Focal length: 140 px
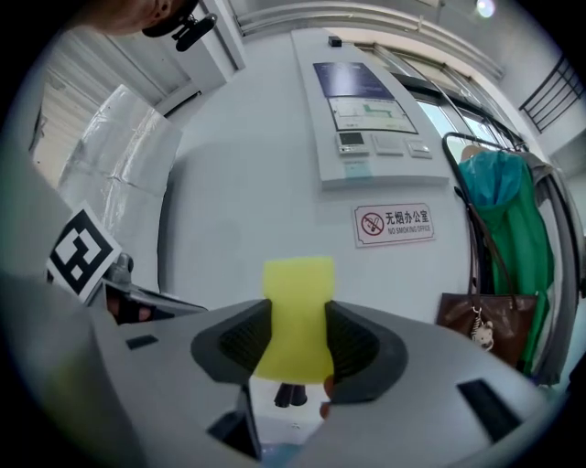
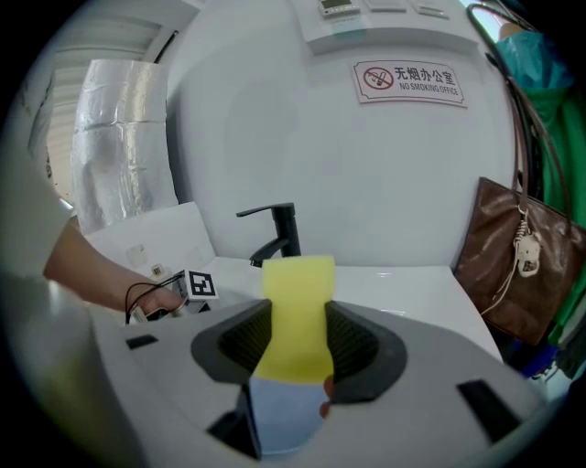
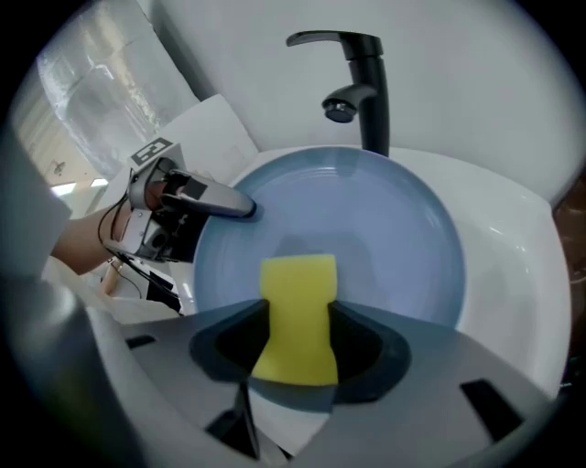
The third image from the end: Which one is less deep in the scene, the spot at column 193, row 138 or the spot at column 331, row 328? The spot at column 331, row 328.
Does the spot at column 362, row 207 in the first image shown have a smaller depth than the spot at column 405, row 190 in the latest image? No.
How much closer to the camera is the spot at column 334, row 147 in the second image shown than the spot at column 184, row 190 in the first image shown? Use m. 0.221 m.
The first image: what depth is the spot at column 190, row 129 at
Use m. 0.594 m.
